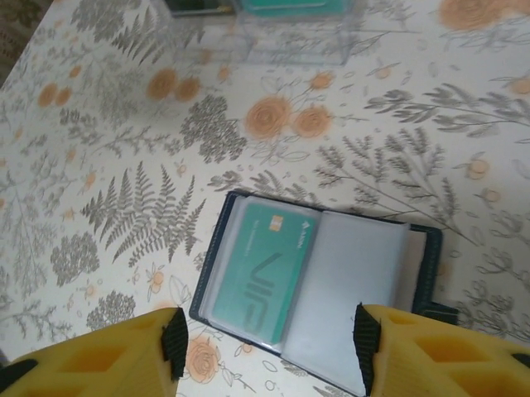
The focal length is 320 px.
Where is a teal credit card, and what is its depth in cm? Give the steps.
Location: (258, 284)
Edges: (244, 331), (281, 210)
Span in pixels = √((281 − 244)² + (331 − 210)²) = 127 px
True span ≈ 8.6 cm
Depth = focal length × true span ÷ span in pixels = 320 × 8.6 ÷ 127 = 21.7 cm
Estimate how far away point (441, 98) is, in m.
0.222
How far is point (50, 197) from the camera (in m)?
0.372
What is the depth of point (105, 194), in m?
0.333
